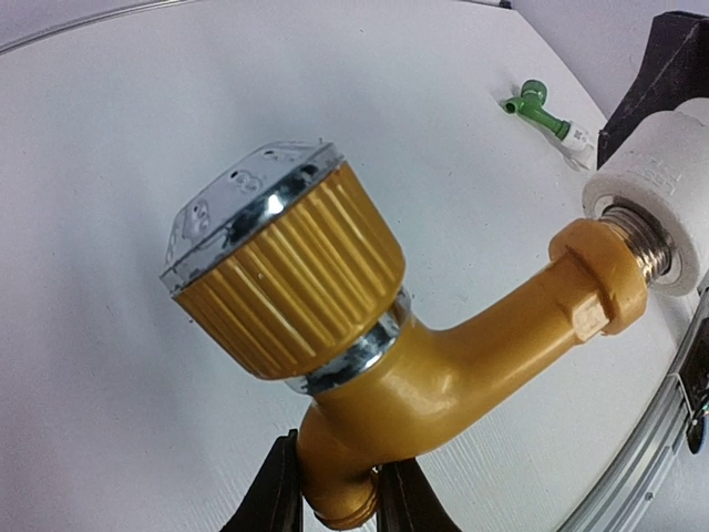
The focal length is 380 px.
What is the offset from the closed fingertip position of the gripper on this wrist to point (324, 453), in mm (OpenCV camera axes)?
(-5, -11, -21)

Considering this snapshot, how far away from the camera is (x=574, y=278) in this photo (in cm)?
6.7

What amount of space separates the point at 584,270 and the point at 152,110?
0.348m

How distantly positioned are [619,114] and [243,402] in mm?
254

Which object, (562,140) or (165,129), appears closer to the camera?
(165,129)

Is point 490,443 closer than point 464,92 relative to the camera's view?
Yes

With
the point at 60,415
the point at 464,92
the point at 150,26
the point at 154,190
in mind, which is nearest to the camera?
the point at 60,415

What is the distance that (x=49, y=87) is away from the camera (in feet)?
0.881

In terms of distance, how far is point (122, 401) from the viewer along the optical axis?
21.0 cm

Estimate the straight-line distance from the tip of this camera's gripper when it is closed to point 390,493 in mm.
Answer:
30

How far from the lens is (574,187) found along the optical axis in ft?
1.449

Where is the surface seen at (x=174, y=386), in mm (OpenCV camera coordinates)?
(-114, 85, 226)

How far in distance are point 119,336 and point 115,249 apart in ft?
0.211

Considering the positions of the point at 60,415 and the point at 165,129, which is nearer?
the point at 60,415

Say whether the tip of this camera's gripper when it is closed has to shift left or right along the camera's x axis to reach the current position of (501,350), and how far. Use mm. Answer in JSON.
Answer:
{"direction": "right", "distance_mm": 31}

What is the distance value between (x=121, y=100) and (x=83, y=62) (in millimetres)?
84

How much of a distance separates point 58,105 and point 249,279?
0.367 meters

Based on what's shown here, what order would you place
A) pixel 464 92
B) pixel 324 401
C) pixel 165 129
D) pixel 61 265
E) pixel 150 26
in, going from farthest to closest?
1. pixel 464 92
2. pixel 150 26
3. pixel 165 129
4. pixel 61 265
5. pixel 324 401

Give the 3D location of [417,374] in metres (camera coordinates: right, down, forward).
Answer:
(0.013, 0.021, 0.066)

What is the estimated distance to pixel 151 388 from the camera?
22.0cm

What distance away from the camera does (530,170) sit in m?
0.419

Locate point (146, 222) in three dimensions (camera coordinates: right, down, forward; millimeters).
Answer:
(-151, -28, 259)

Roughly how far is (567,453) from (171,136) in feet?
1.563

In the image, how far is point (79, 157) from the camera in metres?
0.257

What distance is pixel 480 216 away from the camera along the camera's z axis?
1.184 ft

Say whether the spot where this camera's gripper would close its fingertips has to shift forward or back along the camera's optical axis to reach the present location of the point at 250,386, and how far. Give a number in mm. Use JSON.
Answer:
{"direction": "forward", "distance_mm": 148}

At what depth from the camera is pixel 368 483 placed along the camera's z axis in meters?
0.073
